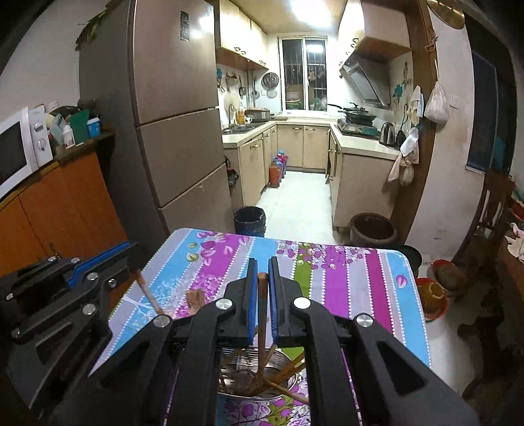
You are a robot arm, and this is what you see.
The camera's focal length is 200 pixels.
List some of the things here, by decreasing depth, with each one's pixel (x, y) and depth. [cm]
black trash bin: [250, 221]; 171.5 cm
black trash bin: [367, 229]; 146.4 cm
electric kettle: [387, 137]; 140.5 cm
range hood: [370, 78]; 138.1 cm
brown refrigerator: [148, 68]; 50.6 cm

